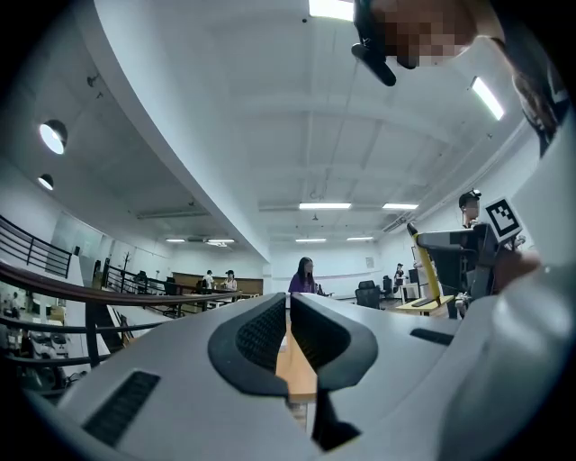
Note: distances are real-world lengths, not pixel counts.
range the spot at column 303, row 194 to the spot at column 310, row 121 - 2.1m
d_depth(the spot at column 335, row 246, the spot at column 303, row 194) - 2.5m
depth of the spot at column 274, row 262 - 6.5m
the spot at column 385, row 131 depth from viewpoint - 2.1m
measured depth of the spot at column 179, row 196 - 3.6m
